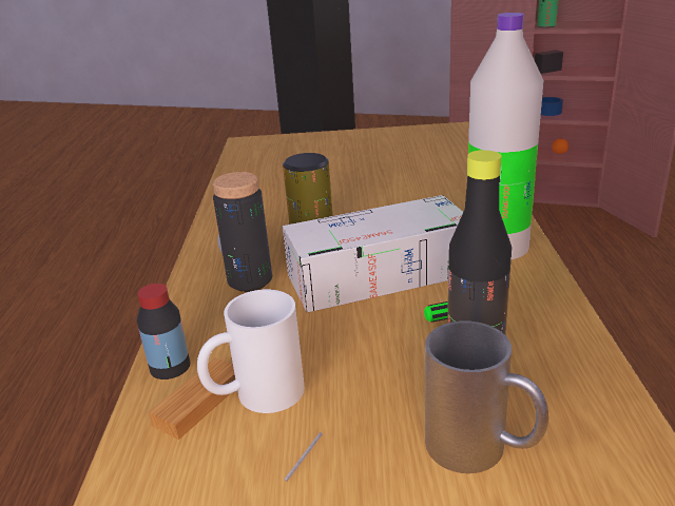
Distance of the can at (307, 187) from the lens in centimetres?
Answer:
about 90.8 centimeters
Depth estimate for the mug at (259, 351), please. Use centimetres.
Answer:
about 60.8 centimeters
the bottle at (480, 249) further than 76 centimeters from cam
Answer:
no
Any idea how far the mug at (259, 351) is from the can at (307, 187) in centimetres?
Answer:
about 35.3 centimeters
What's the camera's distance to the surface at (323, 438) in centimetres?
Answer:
about 61.0 centimeters
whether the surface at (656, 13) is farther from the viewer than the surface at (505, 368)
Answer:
yes
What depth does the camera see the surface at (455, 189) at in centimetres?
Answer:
about 110.1 centimeters
